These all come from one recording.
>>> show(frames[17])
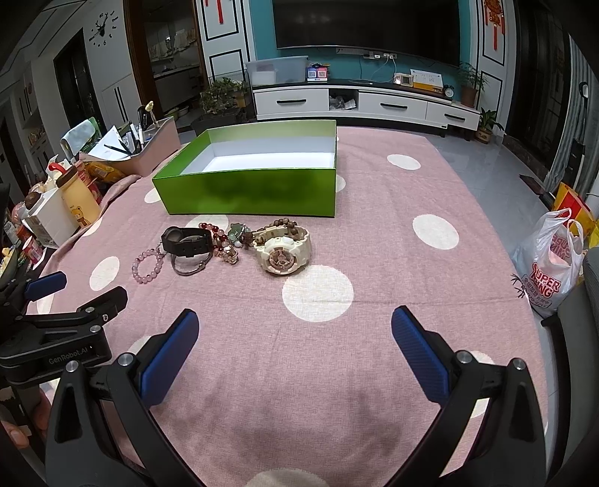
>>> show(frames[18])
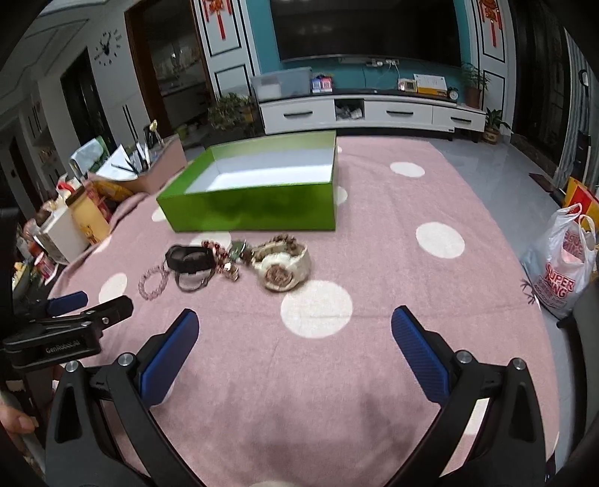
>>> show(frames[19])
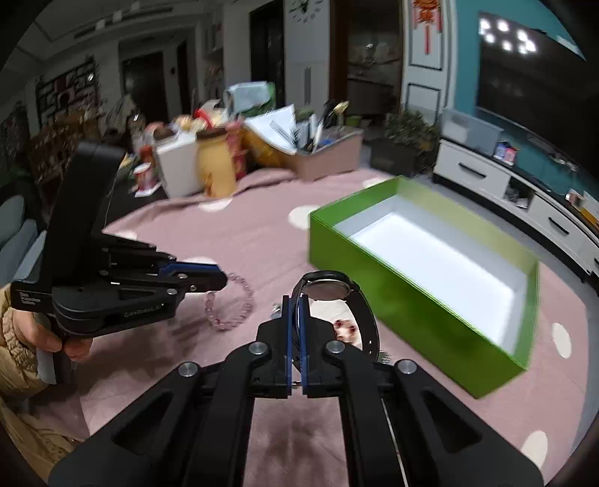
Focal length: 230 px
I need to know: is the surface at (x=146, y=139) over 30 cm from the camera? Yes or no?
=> Yes.
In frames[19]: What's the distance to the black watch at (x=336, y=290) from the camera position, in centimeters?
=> 14.2
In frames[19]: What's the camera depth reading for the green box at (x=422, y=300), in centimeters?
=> 17.1
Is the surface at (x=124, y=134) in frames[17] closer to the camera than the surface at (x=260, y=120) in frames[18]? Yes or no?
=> Yes.
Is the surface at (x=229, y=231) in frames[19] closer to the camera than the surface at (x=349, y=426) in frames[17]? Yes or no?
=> No.
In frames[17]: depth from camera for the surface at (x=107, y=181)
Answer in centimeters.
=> 44.3
